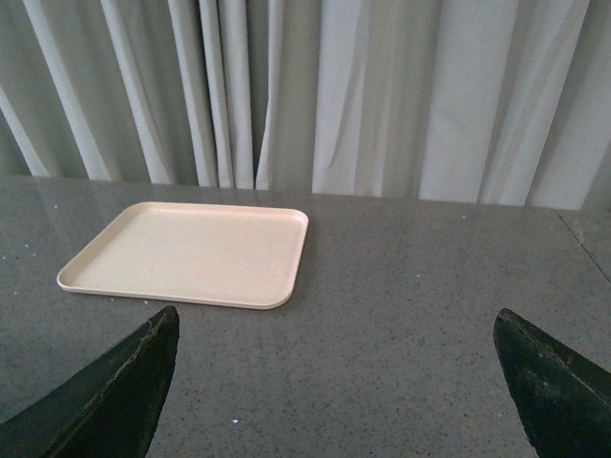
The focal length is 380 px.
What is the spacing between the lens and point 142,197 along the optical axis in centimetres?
70.9

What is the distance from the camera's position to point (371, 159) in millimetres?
657

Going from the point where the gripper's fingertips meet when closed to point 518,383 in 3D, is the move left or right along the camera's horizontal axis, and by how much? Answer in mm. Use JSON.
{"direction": "right", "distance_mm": 42}

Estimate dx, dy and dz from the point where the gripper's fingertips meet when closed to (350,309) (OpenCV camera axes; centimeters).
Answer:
(4.5, 6.7, 34.7)

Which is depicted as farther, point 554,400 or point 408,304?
point 408,304

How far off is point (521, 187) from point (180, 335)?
0.571 m

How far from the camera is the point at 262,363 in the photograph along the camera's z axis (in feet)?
1.265

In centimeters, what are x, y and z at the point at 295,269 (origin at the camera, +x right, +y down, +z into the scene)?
(-1.4, 4.8, 50.4)

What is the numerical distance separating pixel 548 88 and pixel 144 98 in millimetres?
633

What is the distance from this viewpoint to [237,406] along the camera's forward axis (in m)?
0.344

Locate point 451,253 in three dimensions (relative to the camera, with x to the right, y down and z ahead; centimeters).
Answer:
(20.8, 2.8, 54.3)

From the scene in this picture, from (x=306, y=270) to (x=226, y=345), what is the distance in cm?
15.5

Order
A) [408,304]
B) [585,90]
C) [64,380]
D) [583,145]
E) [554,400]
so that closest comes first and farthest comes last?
[554,400]
[64,380]
[408,304]
[585,90]
[583,145]

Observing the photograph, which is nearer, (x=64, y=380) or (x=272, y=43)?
(x=64, y=380)

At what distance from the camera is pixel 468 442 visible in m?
0.314

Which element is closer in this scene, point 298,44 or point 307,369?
point 307,369

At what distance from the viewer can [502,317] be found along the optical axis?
0.321 feet

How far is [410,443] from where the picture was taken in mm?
314

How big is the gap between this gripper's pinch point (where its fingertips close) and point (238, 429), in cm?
27.7

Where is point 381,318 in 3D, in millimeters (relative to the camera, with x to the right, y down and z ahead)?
(86, 97, 435)

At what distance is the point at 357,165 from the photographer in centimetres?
65.5

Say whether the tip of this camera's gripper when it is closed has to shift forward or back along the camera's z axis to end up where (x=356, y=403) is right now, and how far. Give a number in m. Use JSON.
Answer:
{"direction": "forward", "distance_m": 0.246}

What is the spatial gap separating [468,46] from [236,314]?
0.470m

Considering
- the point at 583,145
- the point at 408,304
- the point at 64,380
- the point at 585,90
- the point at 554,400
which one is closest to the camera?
the point at 554,400

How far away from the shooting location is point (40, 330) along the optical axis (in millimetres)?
425

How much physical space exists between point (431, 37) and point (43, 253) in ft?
2.133

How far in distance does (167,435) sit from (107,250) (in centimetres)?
32.6
